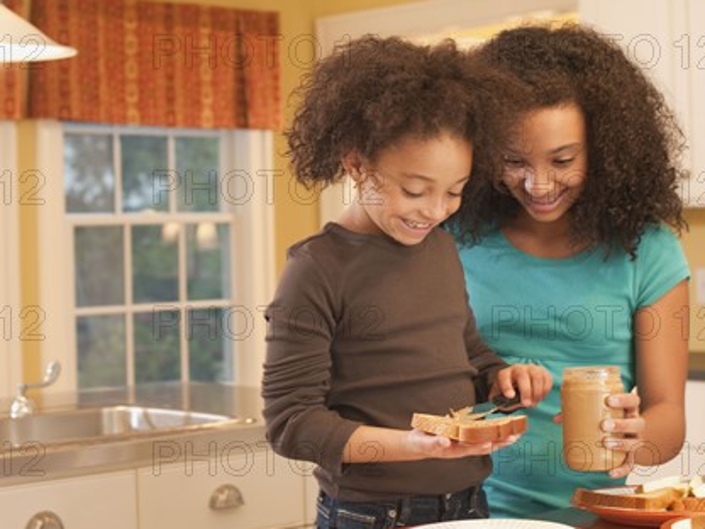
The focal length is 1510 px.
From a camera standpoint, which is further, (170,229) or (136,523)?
(170,229)

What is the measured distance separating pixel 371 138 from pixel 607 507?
0.54 meters

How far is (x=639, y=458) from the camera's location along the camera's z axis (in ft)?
6.72

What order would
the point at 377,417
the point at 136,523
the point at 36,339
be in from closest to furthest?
the point at 377,417
the point at 136,523
the point at 36,339

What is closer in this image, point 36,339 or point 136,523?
point 136,523

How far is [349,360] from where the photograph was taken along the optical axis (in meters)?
1.91

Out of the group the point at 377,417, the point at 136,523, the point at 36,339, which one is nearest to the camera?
the point at 377,417

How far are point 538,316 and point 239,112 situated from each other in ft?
12.4

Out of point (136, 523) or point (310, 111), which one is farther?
point (136, 523)

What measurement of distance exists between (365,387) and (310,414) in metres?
0.13

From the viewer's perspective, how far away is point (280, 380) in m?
1.81

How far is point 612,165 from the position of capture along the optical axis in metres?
2.09

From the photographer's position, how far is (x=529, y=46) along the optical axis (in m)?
2.15

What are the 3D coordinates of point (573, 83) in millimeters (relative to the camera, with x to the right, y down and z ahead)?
(308, -251, 2107)

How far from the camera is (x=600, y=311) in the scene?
2109mm

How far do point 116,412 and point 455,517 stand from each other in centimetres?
215

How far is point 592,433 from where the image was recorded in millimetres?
1838

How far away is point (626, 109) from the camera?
2.11 metres

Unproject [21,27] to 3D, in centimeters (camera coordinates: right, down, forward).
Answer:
(-70, -50, 318)

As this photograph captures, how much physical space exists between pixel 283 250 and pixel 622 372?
3968 mm

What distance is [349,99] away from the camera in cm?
191

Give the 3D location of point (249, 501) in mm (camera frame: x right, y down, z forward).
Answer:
(-233, 538, 3435)

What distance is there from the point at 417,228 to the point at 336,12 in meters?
4.35
